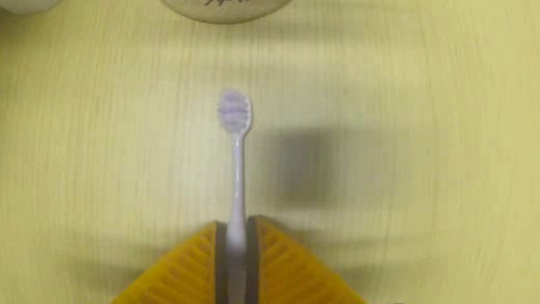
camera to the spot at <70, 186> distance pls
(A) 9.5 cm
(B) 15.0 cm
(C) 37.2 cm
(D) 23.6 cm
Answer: B
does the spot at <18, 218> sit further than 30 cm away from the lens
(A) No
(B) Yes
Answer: A
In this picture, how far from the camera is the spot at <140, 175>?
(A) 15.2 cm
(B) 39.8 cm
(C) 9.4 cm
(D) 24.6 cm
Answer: A
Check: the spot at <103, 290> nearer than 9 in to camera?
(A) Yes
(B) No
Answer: A
